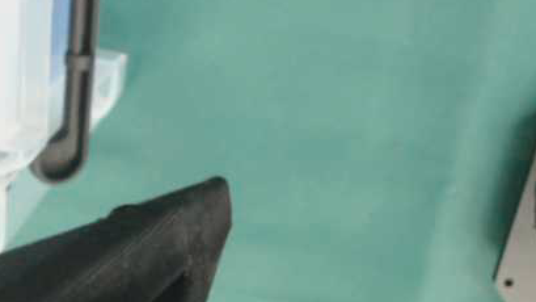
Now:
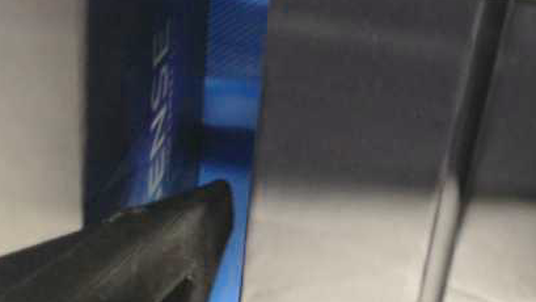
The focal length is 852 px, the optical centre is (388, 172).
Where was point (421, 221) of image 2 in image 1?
out of view
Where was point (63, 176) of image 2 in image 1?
out of view
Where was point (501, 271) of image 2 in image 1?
out of view
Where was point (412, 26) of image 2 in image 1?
out of view
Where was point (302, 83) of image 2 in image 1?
out of view
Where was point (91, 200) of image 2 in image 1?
out of view
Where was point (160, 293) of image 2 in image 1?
on the gripper
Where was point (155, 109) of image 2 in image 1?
out of view
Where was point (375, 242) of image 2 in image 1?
out of view
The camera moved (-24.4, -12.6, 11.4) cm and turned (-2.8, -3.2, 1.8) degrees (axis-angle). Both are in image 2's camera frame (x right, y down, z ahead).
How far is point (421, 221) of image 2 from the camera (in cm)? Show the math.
Same point in image 1: out of view, so can't triangulate
Depth ≈ 13.7 cm
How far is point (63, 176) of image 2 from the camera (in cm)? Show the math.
Same point in image 1: out of view, so can't triangulate
Depth ≈ 13.8 cm
